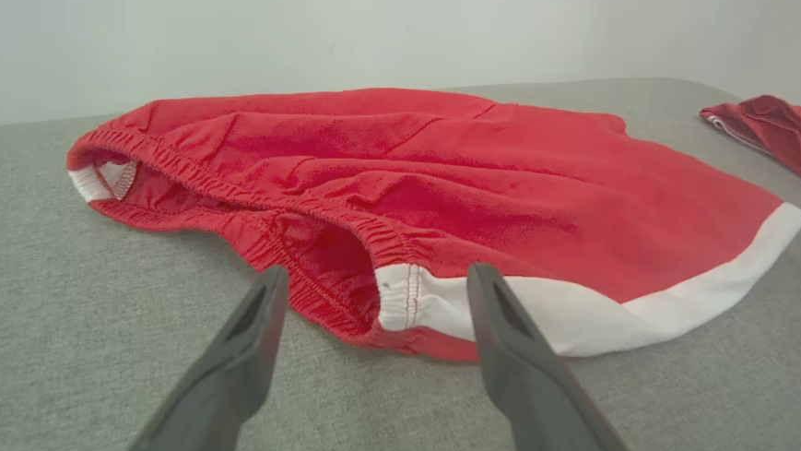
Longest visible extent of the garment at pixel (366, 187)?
14.5 inches

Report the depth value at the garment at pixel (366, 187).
8.3 inches

